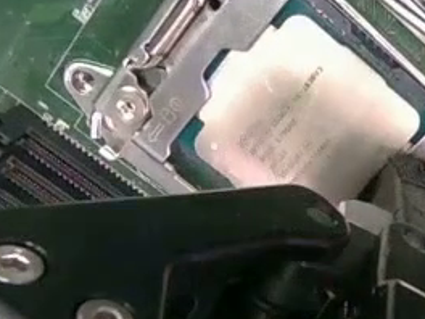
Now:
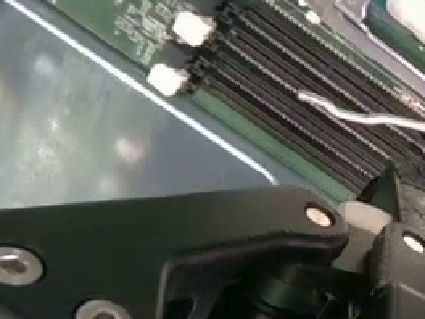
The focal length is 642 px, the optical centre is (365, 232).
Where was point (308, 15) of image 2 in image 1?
[102, 149]
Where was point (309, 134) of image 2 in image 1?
hidden
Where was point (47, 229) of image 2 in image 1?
on the gripper
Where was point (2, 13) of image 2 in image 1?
out of view
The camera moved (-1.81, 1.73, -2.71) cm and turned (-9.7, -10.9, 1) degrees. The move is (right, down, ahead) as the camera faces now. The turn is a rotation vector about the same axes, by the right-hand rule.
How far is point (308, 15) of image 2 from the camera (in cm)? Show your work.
In image 1: (102, 149)
Lens distortion: small
With the camera's turn undone = (102, 149) rotated by (9.7, 10.9, -1) degrees = (227, 46)
Shift in x = 227 - 308 = -81 px
Pixels from centre = 227 - 365 = -138 px
Depth = (focal length * move right - pixels from centre * move ahead) / shift = (642 * (-1.81) - (-138) * (-2.71)) / (-81) = (-1162.02 - 373.98) / (-81) = -1536 / (-81) = 19.0 cm
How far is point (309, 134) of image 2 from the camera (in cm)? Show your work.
In image 1: hidden, so can't triangulate
Estimated depth: about 21.6 cm
